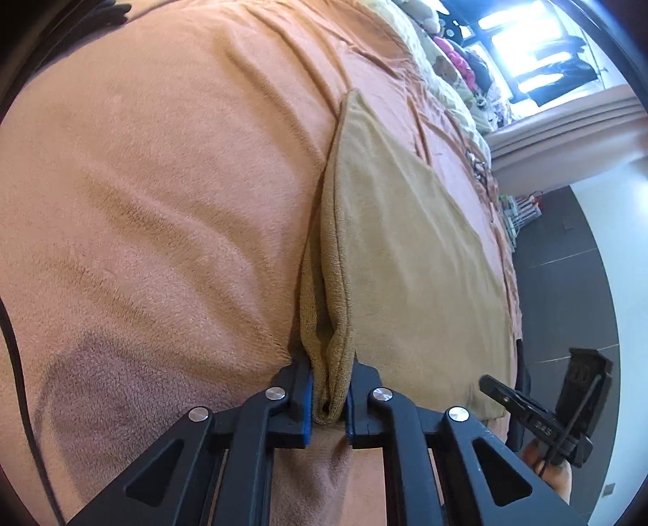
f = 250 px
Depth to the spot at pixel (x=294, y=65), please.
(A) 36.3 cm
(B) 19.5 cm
B

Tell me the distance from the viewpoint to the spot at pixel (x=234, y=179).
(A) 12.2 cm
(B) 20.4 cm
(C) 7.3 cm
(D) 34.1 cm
A

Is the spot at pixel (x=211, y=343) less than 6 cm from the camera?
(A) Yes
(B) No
B

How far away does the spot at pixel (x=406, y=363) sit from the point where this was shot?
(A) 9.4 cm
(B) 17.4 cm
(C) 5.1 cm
B

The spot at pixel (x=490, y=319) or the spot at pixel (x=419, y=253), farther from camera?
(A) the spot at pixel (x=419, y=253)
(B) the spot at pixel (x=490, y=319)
B

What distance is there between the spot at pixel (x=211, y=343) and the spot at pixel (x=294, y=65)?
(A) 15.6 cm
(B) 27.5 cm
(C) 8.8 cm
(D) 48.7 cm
B

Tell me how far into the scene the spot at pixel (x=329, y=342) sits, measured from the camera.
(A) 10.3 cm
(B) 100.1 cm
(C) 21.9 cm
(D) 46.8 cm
A

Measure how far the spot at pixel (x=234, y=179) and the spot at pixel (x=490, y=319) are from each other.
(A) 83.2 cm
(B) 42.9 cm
B

